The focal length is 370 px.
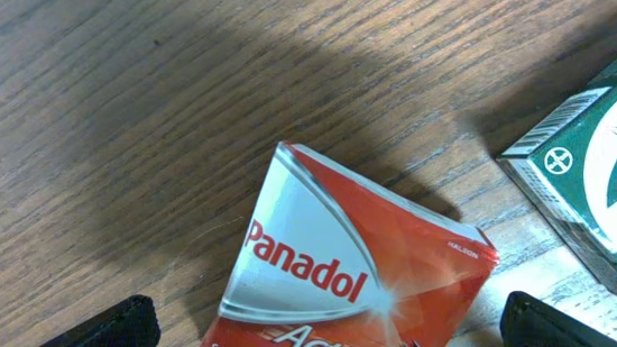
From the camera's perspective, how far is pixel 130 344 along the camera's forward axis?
0.277 ft

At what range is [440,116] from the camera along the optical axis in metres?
0.131

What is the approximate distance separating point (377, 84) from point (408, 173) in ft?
0.113

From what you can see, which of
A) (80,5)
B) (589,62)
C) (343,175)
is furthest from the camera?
(80,5)

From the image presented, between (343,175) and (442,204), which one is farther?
(442,204)

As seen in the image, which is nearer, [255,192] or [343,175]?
[343,175]

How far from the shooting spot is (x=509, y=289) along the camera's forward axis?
131 millimetres

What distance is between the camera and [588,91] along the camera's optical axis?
0.373 feet

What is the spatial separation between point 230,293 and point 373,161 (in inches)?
2.63

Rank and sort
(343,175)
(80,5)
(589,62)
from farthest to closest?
1. (80,5)
2. (589,62)
3. (343,175)

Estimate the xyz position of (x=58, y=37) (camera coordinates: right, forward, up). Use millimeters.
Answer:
(-99, 149, 54)

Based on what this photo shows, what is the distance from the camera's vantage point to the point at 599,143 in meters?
0.102

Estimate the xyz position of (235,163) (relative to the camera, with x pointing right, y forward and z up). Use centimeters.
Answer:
(-2.8, 13.9, 0.4)

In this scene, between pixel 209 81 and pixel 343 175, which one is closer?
pixel 343 175

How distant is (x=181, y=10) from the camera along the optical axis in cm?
14.2

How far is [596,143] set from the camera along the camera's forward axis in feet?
0.333

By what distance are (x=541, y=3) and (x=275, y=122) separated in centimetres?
10.3

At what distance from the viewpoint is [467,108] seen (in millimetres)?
129

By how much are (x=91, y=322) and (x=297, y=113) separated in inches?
3.54

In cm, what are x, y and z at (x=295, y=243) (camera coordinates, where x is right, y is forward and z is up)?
(-0.4, 10.4, -2.0)

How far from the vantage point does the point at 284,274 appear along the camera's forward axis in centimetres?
10.4

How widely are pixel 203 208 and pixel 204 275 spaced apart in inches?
1.05

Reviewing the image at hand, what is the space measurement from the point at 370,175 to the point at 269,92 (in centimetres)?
4.8
